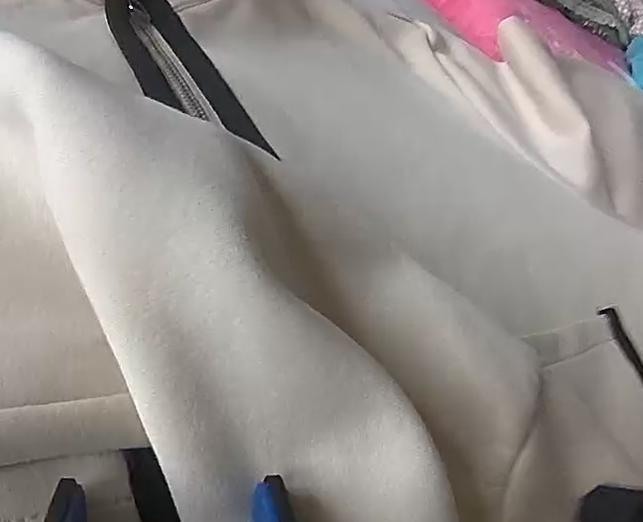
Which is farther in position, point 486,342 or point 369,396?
point 486,342

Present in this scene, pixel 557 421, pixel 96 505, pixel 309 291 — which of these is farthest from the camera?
pixel 557 421

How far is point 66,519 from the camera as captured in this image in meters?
0.09

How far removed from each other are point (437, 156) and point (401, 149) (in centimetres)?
2.0

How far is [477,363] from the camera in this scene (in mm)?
167

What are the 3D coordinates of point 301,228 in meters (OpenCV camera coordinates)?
(-0.005, -0.009, 0.163)

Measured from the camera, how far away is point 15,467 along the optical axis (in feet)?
0.37

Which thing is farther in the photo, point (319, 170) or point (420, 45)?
point (420, 45)

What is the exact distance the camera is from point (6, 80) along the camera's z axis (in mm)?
145

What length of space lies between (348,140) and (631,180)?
23.6cm

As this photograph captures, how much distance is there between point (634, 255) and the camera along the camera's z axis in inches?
11.99

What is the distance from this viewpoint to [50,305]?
0.451 feet

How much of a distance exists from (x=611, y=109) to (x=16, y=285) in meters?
0.45

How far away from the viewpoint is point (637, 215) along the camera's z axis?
347mm

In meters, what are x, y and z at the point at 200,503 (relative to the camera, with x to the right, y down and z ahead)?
(-0.023, 0.049, 0.115)

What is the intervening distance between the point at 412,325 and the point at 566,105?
0.904 feet

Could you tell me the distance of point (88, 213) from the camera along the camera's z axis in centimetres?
13.1

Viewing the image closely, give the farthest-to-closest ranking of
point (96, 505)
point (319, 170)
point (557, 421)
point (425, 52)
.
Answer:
point (425, 52) → point (319, 170) → point (557, 421) → point (96, 505)

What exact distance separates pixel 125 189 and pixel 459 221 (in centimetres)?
15.4

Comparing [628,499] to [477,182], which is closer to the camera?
[628,499]

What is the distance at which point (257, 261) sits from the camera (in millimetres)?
137

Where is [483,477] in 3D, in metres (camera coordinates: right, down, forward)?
(0.046, 0.056, 0.154)
